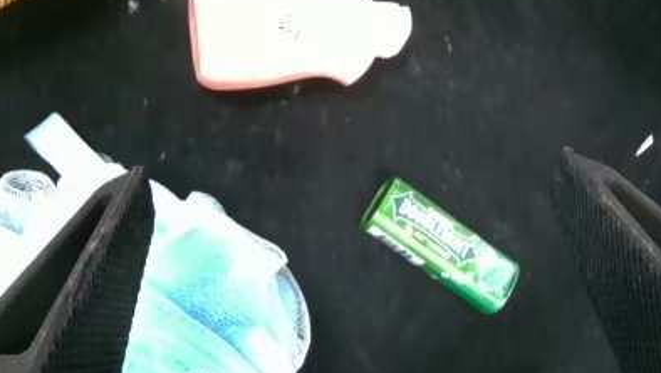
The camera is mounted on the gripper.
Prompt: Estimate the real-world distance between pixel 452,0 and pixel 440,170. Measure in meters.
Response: From pixel 452,0 to pixel 440,170 it is 0.109 meters.

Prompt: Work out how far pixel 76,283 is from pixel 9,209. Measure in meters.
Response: In the real scene, pixel 76,283 and pixel 9,209 are separated by 0.102 meters, point to point.

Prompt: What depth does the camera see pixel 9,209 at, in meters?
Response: The z-distance from the camera to pixel 9,209 is 0.165 meters.

